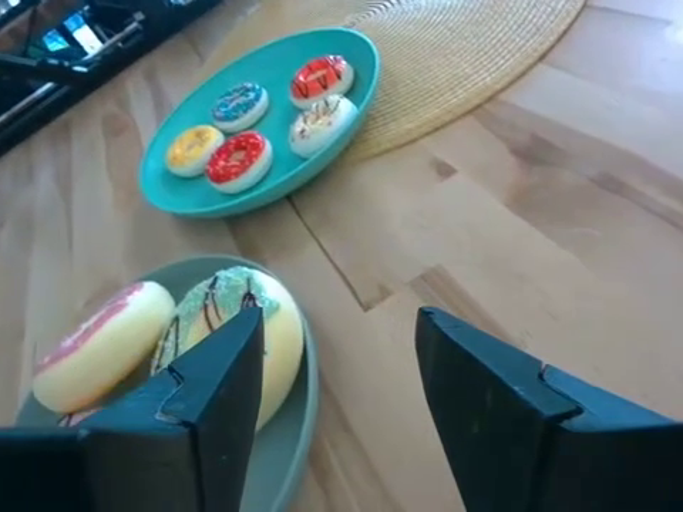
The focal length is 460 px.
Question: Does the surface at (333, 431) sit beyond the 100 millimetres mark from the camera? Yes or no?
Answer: yes

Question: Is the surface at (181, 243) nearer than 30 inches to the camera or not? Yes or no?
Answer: yes

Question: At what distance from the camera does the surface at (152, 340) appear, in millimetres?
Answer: I'd say 225 millimetres.

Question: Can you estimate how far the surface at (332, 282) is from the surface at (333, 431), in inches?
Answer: Roughly 3.1 inches.

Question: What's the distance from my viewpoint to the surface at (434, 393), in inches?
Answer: Roughly 3.8 inches.

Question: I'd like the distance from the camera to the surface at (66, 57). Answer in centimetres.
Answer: Around 60.5 centimetres.

